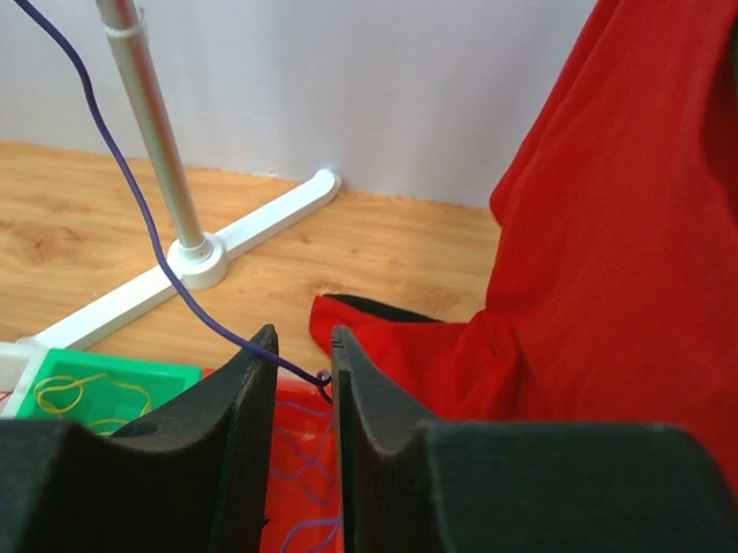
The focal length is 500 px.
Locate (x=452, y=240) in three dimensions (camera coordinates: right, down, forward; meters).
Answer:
(0.091, -0.040, 0.563)

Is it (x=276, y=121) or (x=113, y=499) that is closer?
(x=113, y=499)

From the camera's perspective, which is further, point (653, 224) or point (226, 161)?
point (226, 161)

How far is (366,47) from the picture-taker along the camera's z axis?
1.507ft

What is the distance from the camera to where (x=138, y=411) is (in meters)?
0.38

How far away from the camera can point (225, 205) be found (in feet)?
1.85

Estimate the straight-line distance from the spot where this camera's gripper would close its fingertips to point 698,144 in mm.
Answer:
131

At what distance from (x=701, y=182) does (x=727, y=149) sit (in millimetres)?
11

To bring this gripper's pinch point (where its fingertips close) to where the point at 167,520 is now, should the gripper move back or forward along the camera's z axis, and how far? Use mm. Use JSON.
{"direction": "back", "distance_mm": 96}

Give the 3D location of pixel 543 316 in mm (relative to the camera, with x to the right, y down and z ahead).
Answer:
(117, 27, 345)

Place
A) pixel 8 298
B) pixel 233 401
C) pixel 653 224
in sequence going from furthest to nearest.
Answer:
pixel 8 298 > pixel 653 224 > pixel 233 401

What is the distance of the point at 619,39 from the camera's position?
0.26m

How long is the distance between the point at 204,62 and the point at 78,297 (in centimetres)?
27.0

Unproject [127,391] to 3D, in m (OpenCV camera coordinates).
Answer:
(-0.185, 0.088, 0.364)

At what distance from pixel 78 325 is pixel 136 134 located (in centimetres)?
25.6

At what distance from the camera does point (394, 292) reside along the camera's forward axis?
1.686 ft

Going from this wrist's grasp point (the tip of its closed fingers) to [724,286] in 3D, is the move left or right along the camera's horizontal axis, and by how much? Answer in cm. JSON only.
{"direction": "right", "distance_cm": 10.7}

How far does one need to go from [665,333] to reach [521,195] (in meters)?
0.23

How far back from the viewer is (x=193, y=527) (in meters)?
0.06

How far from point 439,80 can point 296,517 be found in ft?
1.33

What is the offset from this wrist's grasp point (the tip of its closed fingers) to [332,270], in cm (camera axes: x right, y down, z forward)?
(-2.1, -2.5, 37.6)

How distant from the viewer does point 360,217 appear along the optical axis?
1.874 feet

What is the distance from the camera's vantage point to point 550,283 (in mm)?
335

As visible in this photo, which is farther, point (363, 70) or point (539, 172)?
point (363, 70)

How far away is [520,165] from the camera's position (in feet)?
1.34

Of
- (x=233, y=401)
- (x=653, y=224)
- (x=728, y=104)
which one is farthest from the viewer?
(x=653, y=224)

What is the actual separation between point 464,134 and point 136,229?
14.53 inches
